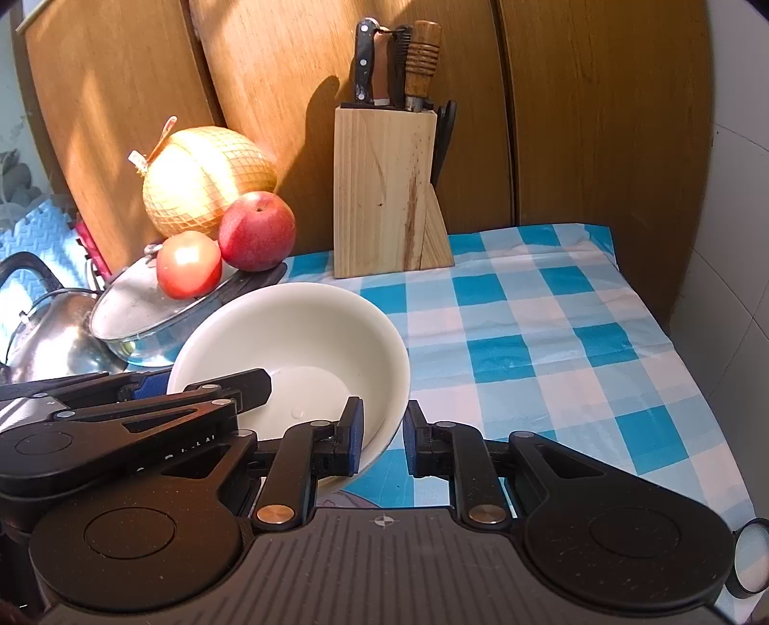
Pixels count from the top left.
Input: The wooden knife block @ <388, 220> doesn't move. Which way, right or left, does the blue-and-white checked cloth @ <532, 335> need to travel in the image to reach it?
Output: left
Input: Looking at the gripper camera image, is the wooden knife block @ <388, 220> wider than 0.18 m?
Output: no
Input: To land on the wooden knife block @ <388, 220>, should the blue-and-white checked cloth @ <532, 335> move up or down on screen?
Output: up
